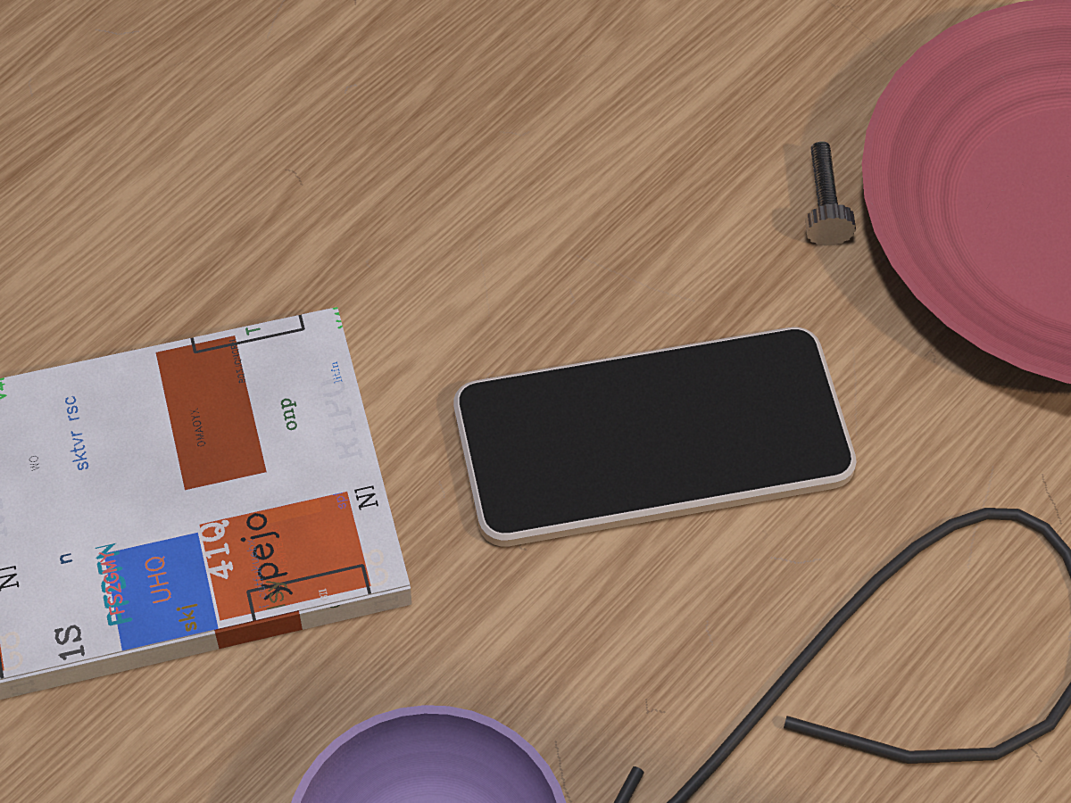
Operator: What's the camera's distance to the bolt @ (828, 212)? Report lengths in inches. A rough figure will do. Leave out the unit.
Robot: 35
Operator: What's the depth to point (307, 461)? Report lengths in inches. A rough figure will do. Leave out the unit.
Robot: 33
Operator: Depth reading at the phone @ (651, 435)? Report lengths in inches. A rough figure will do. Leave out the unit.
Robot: 34
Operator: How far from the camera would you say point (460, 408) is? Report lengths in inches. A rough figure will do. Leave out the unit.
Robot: 34
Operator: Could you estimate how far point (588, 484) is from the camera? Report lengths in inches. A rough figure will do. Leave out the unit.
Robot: 33
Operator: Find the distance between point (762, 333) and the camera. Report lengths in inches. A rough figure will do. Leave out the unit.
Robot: 35
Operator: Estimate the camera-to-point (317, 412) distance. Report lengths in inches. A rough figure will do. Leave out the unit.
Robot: 34
